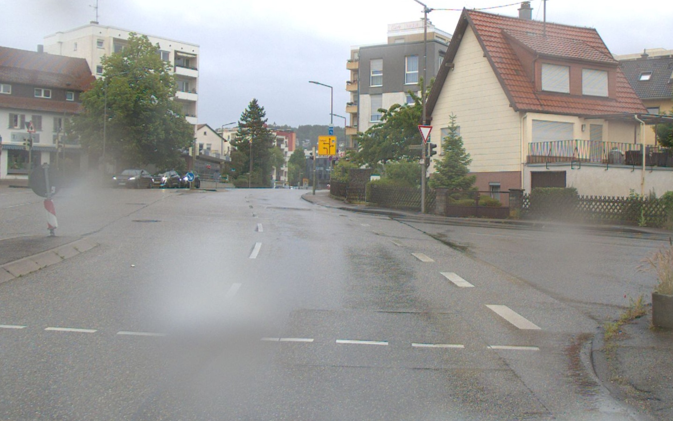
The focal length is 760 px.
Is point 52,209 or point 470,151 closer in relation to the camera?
point 52,209

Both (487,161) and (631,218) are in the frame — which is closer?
(631,218)

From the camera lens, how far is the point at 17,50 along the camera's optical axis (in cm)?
7921

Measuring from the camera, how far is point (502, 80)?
1285 inches

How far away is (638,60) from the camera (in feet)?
189

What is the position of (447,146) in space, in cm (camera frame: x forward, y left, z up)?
(3221, -475, 262)

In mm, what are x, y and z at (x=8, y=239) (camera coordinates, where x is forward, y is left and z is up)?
(14308, 6004, -500)

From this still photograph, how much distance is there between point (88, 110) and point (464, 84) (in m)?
46.0

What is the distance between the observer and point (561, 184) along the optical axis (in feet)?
99.7

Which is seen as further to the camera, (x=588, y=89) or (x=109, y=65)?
(x=109, y=65)

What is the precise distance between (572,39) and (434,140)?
27.5ft

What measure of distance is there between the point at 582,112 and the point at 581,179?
5.10 m

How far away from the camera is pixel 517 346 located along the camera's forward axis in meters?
7.07

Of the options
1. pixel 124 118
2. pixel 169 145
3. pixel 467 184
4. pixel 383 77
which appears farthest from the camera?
pixel 169 145

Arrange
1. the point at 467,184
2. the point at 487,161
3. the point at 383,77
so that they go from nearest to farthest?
1. the point at 467,184
2. the point at 487,161
3. the point at 383,77

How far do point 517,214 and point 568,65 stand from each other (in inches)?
366

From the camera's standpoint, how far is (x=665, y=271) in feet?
24.9

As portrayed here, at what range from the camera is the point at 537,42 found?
34.8 meters

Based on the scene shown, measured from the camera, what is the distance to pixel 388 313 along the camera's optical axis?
857 cm

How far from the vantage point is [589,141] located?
1326 inches

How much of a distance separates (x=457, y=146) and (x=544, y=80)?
17.3 feet

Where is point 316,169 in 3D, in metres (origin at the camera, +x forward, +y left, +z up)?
(62.59, 1.65, 3.26)

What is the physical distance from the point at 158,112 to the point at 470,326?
6861cm
